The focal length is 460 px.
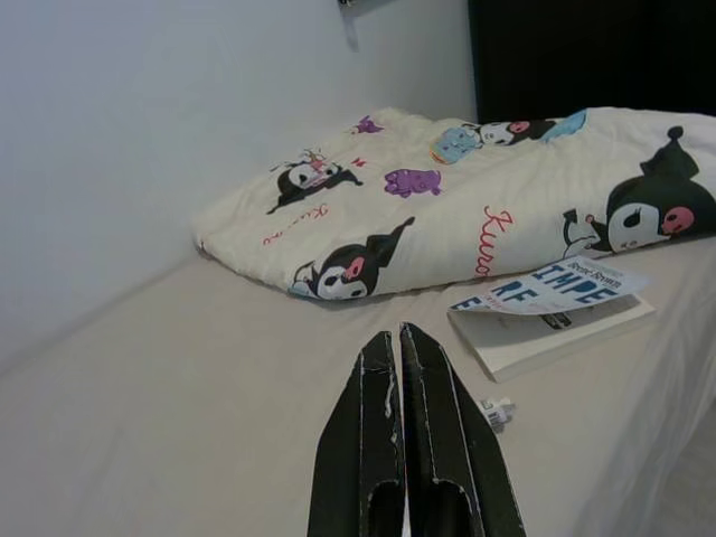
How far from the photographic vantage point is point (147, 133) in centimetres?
84.9

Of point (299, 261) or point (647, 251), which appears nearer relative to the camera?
point (647, 251)

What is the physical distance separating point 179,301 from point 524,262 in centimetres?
59.8

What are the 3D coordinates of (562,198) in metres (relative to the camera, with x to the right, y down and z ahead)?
(0.267, -0.096, 0.619)

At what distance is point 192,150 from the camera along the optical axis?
91.6cm

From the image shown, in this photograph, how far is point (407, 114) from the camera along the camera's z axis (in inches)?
45.53

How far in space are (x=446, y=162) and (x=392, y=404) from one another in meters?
0.896

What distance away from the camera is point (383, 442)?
0.244ft

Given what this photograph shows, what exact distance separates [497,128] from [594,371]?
639 mm

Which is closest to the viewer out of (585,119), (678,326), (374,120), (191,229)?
(678,326)

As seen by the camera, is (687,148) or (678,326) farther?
(687,148)

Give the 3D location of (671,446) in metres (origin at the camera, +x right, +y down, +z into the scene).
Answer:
(0.327, 0.190, 0.488)

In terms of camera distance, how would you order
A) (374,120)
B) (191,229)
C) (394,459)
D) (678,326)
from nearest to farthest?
(394,459) < (678,326) < (191,229) < (374,120)

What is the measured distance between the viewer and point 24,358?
31.49 inches

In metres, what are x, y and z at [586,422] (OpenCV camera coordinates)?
(0.213, 0.147, 0.439)

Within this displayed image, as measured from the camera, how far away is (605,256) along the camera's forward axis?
63.1cm

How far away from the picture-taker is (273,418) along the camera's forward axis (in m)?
0.544

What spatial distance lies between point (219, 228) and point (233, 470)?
1.821 ft

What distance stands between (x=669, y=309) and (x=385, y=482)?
1.890 ft

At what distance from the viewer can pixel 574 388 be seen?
1.544 ft

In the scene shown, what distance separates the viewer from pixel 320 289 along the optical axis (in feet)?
2.291

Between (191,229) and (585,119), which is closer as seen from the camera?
(585,119)

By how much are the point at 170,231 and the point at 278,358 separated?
44.2 centimetres
